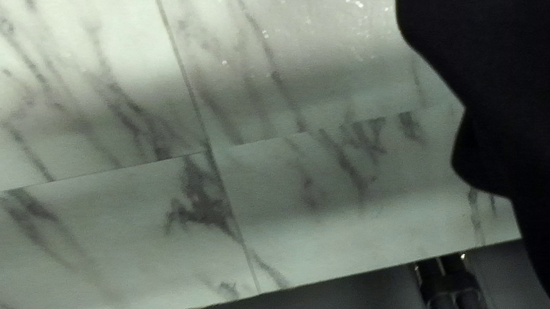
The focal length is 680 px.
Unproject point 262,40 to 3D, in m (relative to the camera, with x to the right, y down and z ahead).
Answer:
(-0.006, -0.068, 0.421)

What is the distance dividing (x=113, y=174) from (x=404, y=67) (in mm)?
206

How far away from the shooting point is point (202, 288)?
55.3 cm

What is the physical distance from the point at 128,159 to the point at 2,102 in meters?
0.079

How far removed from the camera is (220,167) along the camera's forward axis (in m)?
0.479

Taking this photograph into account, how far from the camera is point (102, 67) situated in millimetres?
426

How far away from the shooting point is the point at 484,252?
586 millimetres

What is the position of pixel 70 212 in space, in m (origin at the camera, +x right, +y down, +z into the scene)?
(-0.139, 0.042, 0.494)

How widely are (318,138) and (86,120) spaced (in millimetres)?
147

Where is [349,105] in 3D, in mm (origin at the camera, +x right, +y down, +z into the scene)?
(50, -33, 454)

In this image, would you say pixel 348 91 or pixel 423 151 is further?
pixel 423 151

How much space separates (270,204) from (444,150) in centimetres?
13.4

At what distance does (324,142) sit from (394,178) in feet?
0.214

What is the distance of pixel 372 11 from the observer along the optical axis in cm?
41.4

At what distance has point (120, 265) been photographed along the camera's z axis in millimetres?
529

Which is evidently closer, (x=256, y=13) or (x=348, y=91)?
(x=256, y=13)

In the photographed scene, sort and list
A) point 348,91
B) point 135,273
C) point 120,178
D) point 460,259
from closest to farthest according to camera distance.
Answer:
point 348,91 → point 120,178 → point 135,273 → point 460,259

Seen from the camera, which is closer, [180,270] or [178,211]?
[178,211]

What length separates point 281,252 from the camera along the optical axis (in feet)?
1.757

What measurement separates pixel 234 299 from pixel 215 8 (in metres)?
0.258

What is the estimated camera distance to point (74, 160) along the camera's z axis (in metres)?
0.466

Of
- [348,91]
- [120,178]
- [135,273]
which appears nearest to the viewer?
[348,91]

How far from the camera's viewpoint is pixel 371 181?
49.8cm
